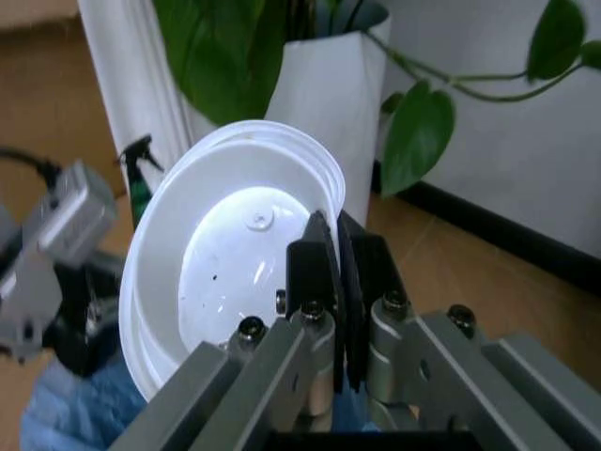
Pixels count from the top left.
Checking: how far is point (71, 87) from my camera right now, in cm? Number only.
80.4
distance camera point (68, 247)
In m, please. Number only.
0.189
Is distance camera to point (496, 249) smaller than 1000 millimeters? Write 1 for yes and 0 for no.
1
